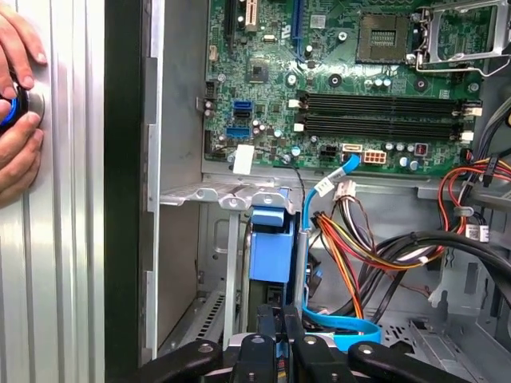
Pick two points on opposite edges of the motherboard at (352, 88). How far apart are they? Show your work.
Physical size ≈ 23.9 cm
Edge pixels: (206, 88), (479, 88)
Size in the image = 479 - 206 = 273 px
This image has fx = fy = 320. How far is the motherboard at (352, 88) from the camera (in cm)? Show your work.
Distance from the camera = focal length · physical size / size in the image = 320 · 23.9 / 273 = 28.0 cm
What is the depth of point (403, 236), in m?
0.259
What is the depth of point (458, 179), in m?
0.282
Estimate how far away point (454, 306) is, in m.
0.254
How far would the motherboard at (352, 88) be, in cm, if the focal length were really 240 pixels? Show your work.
Distance from the camera = focal length · physical size / size in the image = 240 · 23.9 / 273 = 21.0 cm
